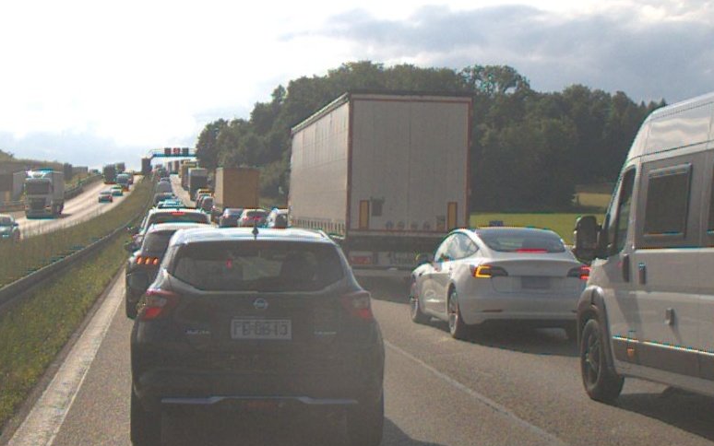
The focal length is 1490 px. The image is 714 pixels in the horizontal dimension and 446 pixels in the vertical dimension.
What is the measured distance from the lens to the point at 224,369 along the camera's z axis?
31.7 ft

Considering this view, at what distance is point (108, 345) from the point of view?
58.4 ft

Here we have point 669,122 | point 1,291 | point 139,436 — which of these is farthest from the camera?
point 1,291

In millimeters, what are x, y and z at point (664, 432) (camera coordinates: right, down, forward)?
(2270, 1485, 11351)

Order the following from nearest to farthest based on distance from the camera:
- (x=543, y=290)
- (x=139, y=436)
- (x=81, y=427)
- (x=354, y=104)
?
(x=139, y=436), (x=81, y=427), (x=543, y=290), (x=354, y=104)

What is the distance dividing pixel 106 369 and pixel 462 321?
6.22 meters

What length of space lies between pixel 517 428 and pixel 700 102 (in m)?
2.71

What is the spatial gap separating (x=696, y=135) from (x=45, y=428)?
5.26 meters

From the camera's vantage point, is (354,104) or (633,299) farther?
(354,104)

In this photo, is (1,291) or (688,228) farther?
(1,291)

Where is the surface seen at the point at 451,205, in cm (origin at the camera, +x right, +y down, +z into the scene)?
(192, -35, 3099)

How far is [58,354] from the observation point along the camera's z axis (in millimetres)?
16781

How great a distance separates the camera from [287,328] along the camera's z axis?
31.9ft

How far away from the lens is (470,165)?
31098 millimetres

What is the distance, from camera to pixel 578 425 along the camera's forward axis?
11642 millimetres

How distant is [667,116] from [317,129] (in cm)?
1884

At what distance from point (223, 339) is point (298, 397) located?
61 cm

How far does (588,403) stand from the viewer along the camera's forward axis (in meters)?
13.2

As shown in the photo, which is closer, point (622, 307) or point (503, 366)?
point (622, 307)

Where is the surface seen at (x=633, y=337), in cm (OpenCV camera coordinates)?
(227, 91, 1263)

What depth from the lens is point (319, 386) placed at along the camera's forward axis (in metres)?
9.65

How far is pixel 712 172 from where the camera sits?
35.9 ft

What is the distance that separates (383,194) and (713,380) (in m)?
20.1
